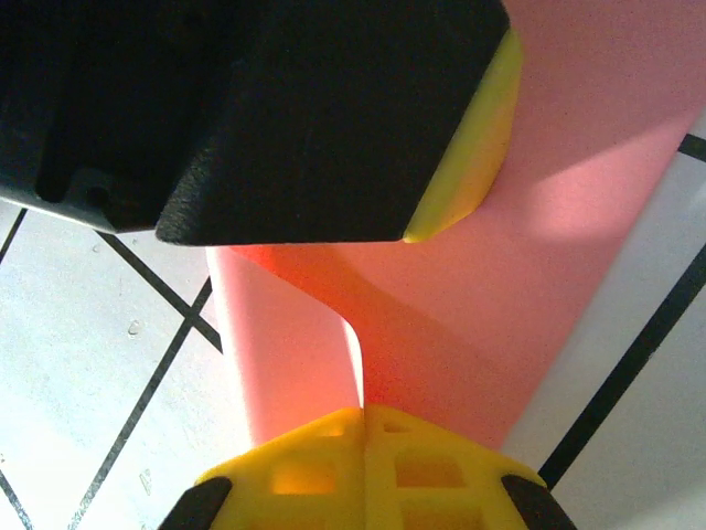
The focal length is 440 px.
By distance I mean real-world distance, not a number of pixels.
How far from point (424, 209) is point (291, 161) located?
2.3cm

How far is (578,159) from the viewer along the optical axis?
0.094 metres

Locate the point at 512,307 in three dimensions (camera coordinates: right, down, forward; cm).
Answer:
(3.5, 0.8, 9.6)

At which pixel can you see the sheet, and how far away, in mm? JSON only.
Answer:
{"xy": [496, 320], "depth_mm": 97}

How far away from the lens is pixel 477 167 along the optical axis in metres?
0.073

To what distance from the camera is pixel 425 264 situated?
10.5cm

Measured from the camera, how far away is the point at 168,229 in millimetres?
61

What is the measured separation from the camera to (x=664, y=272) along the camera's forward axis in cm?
8.6

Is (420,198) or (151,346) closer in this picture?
(420,198)

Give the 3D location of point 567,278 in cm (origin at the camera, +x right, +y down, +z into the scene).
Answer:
(4.6, 0.2, 9.2)

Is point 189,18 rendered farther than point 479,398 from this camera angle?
No

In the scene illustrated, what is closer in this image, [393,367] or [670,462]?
[670,462]

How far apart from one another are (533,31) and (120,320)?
14.7cm

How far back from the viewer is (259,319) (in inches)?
4.81

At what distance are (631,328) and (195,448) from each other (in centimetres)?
11.7

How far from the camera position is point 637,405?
0.085 metres

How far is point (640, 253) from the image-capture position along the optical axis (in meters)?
0.087
